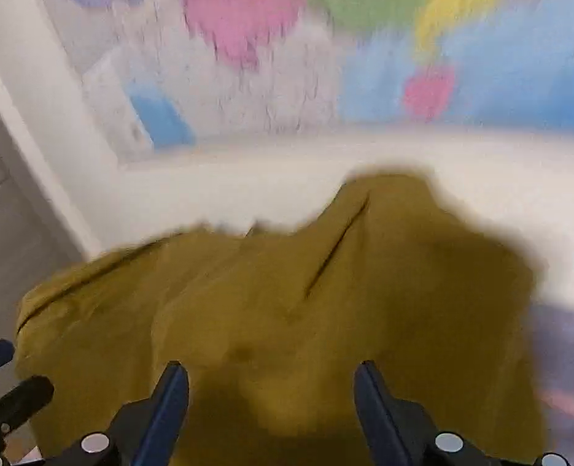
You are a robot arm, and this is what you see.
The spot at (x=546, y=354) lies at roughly 19cm from the camera.
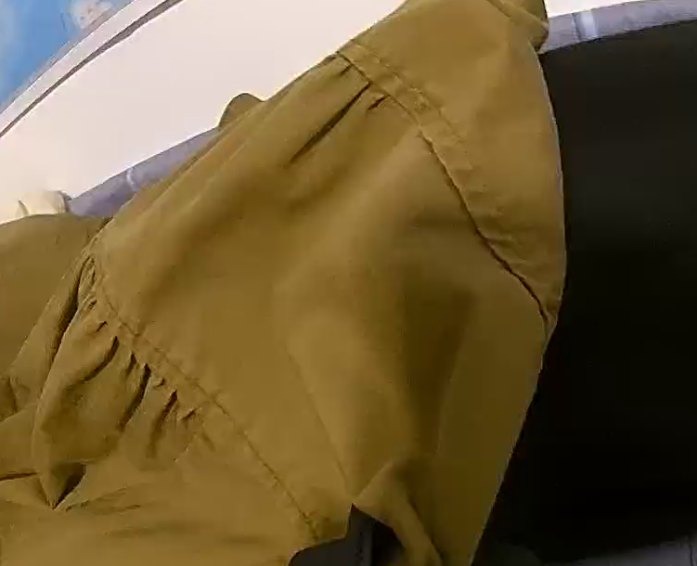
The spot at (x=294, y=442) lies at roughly 13cm from the camera.
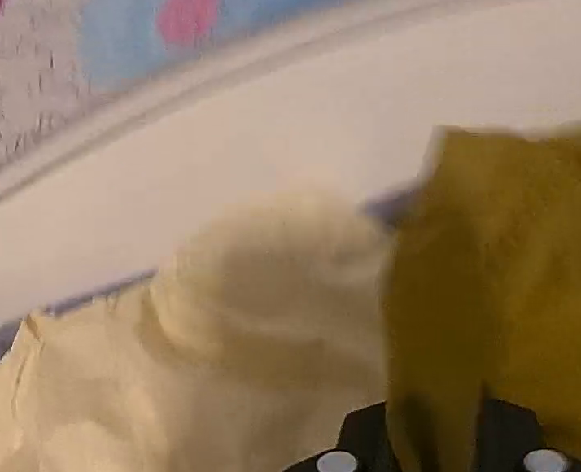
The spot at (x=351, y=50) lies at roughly 21cm from the camera.
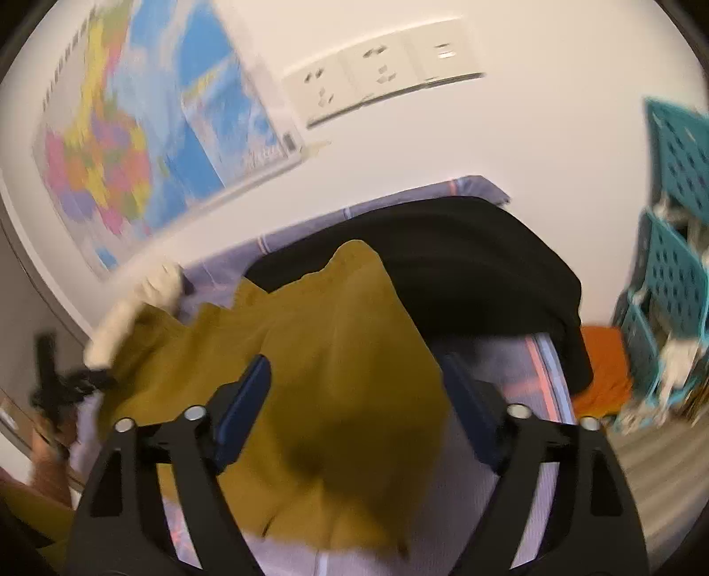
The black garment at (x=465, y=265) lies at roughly 22cm from the camera.
